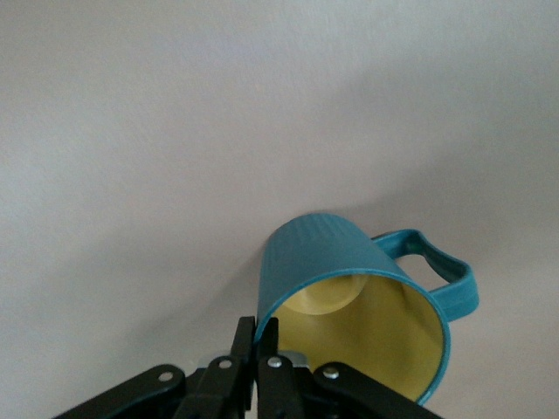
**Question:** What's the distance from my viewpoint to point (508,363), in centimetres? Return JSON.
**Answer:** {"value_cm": 25.5}

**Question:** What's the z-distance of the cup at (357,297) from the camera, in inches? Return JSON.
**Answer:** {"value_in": 9.1}

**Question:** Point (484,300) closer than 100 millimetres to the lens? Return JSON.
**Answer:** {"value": false}

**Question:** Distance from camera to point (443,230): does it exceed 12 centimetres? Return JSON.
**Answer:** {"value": true}

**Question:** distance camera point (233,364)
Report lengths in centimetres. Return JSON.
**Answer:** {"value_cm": 11.6}

